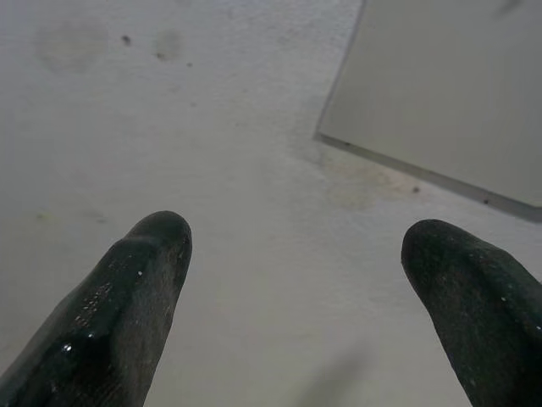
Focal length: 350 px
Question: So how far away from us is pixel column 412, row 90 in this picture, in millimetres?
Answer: 252

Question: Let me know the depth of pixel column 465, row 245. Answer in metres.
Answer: 0.079

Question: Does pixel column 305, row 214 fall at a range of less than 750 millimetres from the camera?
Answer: Yes.

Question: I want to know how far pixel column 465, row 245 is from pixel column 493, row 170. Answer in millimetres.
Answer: 217

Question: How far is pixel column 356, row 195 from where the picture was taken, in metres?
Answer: 0.290

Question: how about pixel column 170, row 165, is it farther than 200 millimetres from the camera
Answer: Yes.

